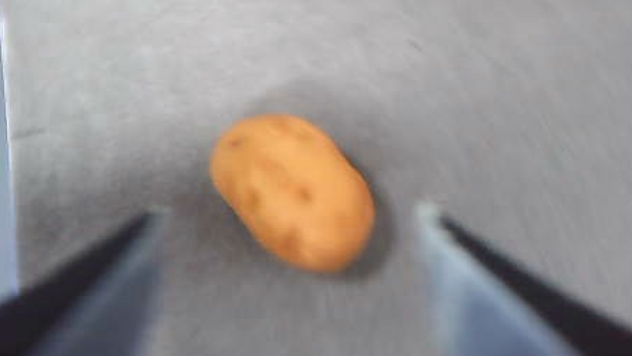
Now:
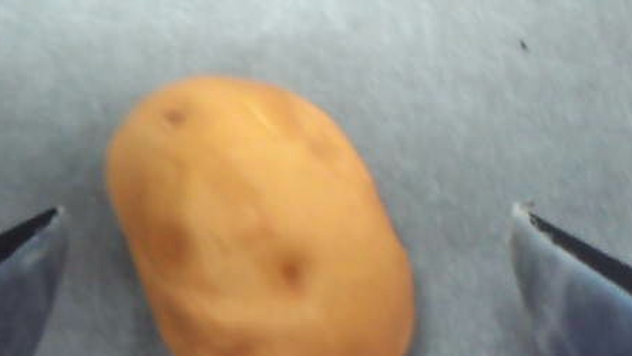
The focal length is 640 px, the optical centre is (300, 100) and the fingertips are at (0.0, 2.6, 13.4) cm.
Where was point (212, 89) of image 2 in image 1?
[247, 124]
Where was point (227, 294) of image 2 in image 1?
[279, 215]
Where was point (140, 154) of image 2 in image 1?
[223, 165]
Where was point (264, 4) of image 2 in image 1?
[263, 71]
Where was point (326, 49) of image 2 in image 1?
[304, 83]
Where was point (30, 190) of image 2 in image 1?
[177, 203]
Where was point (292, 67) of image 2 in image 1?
[288, 100]
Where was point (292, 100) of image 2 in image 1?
[285, 118]
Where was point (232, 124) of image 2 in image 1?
[260, 138]
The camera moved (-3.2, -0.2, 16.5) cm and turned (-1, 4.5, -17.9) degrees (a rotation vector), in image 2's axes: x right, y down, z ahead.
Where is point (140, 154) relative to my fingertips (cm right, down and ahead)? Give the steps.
Same point in image 1: (223, 165)
Lens distortion: small, but the point shifts too little to triangulate reliably
Estimated depth ≈ 14.8 cm
Right of the camera = (x − centre x) × depth ÷ focal length = (140 − 300) × 14.8 ÷ 640 = -3.7 cm
Down from the camera = (y − centre y) × depth ÷ focal length = (154 − 100) × 14.8 ÷ 640 = 1.2 cm
Offset = (right, down, depth) − fingertips = (-3.7, 1.2, 14.8) − (0.0, 2.6, 13.4) = (-3.7, -1.4, 1.4) cm
Is that point where the fingertips would close? no
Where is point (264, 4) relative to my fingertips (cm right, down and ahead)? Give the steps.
Same point in image 1: (263, 71)
Lens distortion: small
Corrected for the turn = (263, 71) rotated by (1, -4.5, 17.9) degrees = (226, 42)
Parallax in x = 226 − 264 = -38 px
Pixels from centre = 226 − 300 = -74 px
Depth = (focal length × move right − pixels from centre × move ahead) ÷ parallax = (640 × (-3.2) − (-74) × 16.5) ÷ (-38) = (-2048 − (-1221)) ÷ (-38) = -827 ÷ (-38) = 21.8 cm
Right of the camera = (x − centre x) × depth ÷ focal length = (264 − 300) × 21.8 ÷ 640 = -1.2 cm
Down from the camera = (y − centre y) × depth ÷ focal length = (4 − 100) × 21.8 ÷ 640 = -3.3 cm
Offset = (right, down, depth) − fingertips = (-1.2, -3.3, 21.8) − (0.0, 2.6, 13.4) = (-1.2, -5.9, 8.4) cm
Is that point where the fingertips would close? no
